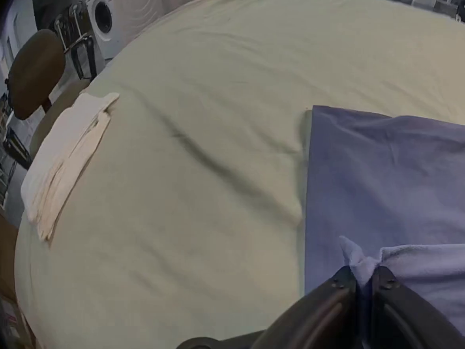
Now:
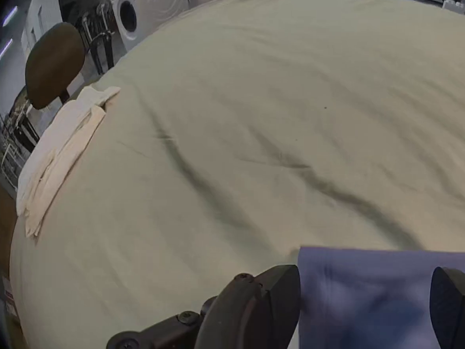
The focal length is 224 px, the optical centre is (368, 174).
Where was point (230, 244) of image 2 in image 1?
[249, 206]
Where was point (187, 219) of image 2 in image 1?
[213, 194]
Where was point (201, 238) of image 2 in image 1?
[226, 205]
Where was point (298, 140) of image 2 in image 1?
[289, 134]
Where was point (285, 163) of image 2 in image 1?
[282, 151]
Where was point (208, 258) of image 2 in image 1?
[233, 218]
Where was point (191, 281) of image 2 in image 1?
[221, 235]
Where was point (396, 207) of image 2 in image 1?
[358, 176]
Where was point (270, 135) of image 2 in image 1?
[268, 131]
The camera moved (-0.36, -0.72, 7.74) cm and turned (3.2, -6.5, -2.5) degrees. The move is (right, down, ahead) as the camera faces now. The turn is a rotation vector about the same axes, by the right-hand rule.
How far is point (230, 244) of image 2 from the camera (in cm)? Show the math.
In image 1: (249, 206)
Lens distortion: too large to triangulate
Depth by eye ≈ 11.8 cm
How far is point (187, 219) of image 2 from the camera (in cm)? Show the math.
In image 1: (213, 194)
Lens distortion: too large to triangulate
Depth by eye ≈ 12.0 cm
